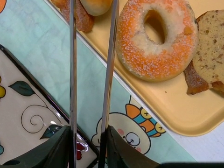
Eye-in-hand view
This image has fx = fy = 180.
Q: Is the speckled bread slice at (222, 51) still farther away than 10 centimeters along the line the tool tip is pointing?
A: No.
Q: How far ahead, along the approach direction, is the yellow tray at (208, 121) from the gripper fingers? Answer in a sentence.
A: Along the tool axis, the yellow tray at (208, 121) sits beyond the tool tip by 0.044 meters.
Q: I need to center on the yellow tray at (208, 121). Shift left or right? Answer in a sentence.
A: Aligning the TCP with the yellow tray at (208, 121) requires a shift to the right.
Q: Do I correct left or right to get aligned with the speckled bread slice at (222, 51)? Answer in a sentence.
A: Relative to the gripper, the speckled bread slice at (222, 51) is on the right.
